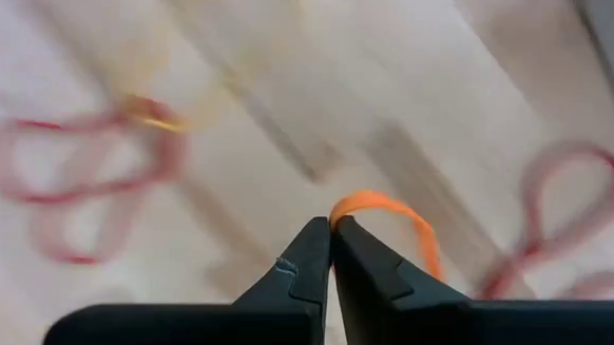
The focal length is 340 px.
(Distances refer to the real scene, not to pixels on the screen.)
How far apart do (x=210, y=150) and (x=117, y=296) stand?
2.89 inches

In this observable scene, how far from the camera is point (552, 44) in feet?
0.447

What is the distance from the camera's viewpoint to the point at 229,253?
14.1cm

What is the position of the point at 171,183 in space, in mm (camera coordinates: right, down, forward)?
(-55, 4, 139)

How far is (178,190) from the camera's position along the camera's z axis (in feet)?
0.456

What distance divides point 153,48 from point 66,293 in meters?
0.108

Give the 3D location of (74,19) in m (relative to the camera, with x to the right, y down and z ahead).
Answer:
(-0.092, -0.060, 0.134)

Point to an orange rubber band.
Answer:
(390, 211)

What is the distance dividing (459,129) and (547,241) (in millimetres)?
60

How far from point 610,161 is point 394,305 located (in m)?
0.138

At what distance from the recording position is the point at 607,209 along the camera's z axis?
0.462 feet

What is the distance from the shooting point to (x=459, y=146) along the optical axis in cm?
13.9

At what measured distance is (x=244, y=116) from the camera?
0.450 feet

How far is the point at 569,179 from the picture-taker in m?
0.140

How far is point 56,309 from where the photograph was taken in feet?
0.466
